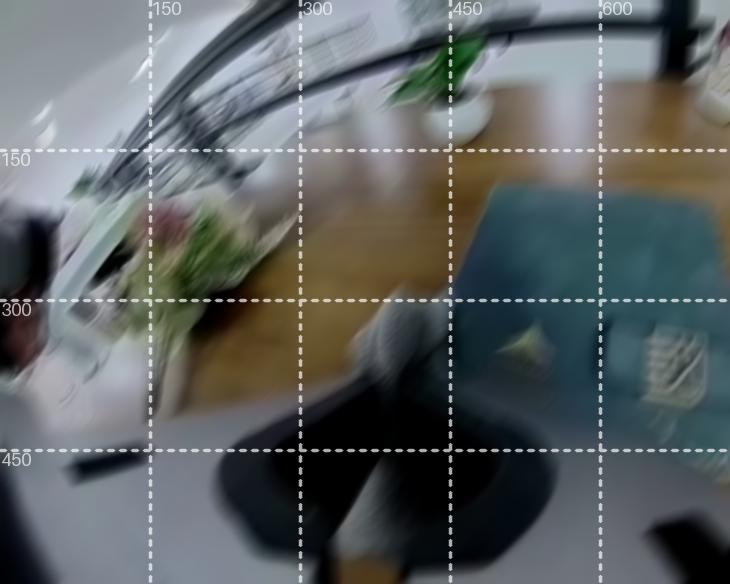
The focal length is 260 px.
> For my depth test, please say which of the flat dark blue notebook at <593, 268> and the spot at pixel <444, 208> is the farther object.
spot at pixel <444, 208>
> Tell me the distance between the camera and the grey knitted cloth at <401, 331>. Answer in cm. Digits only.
11
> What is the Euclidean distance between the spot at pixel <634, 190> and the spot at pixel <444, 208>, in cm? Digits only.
14
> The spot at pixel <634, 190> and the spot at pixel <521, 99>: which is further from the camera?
spot at pixel <521, 99>
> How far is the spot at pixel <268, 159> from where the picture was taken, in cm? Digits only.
44
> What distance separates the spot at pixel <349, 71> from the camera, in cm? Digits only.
46
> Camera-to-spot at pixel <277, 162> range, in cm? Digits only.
41
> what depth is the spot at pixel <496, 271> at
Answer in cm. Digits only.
13
